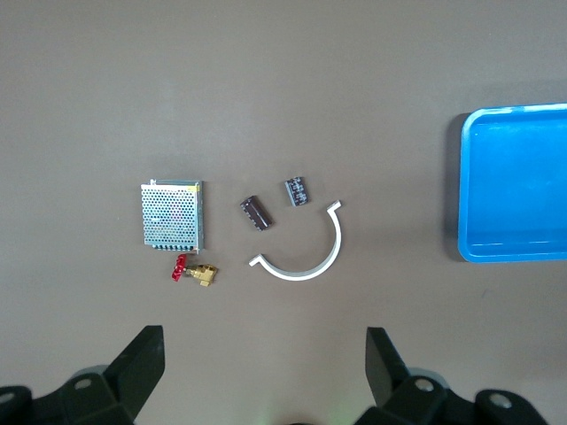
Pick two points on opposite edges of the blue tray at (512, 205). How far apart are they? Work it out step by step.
Physical size ≈ 26.1 cm
Edge pixels: (512, 107), (512, 260)
Size in the image = 260 − 107 = 153 px
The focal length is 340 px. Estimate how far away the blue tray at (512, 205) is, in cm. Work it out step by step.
Distance from the camera = focal length × physical size / size in the image = 340 × 26.1 / 153 = 58.0 cm
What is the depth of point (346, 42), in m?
0.575
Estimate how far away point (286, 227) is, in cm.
63.9
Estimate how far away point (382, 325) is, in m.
0.666
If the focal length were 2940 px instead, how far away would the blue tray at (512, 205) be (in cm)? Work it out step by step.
Distance from the camera = focal length × physical size / size in the image = 2940 × 26.1 / 153 = 501.5 cm
